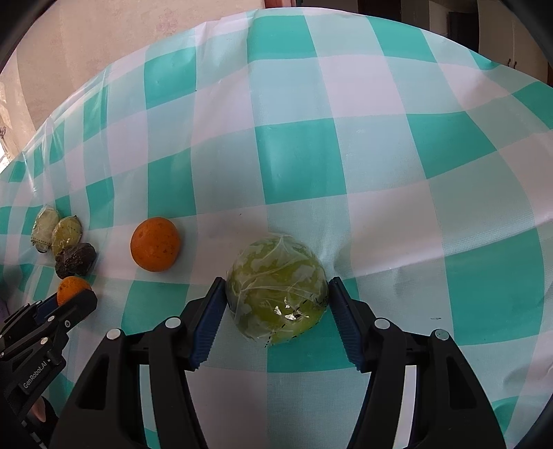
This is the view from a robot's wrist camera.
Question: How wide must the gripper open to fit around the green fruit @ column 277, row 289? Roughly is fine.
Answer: approximately 5 cm

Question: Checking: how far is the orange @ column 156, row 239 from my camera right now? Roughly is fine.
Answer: approximately 13 cm

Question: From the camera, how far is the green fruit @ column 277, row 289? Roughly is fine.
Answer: approximately 9 cm

